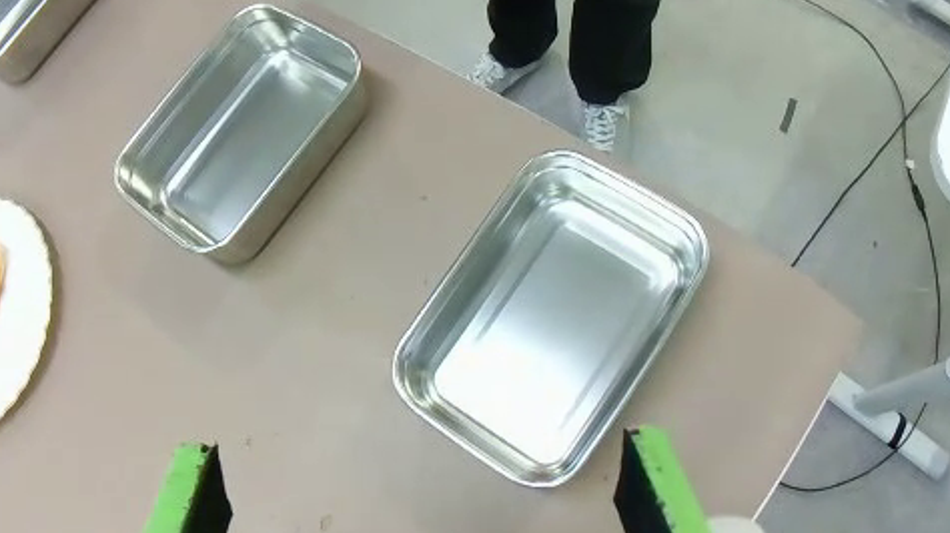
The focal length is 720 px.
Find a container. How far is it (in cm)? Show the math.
Pixel: (237, 141)
Edges: (167, 231), (324, 31)
Size in pixels = √((324 - 167)² + (231 - 31)²) = 254 px
Real size ≈ 19.2 cm
Distance = focal length · real size / size in pixels = 720 · 19.2 / 254 = 54.4 cm
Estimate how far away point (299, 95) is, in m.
0.56
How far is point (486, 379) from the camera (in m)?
0.46
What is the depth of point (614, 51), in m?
1.23
